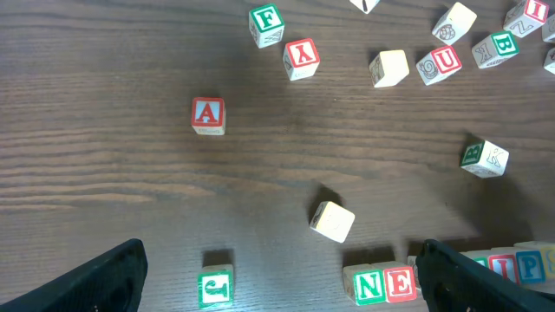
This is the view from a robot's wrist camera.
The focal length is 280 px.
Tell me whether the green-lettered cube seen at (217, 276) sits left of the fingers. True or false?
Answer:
True.
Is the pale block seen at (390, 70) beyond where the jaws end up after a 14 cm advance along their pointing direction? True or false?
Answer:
True.
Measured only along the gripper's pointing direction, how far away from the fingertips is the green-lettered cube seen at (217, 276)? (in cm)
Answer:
~10.6 cm.
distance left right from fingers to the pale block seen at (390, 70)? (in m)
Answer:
Right by 0.122 m.
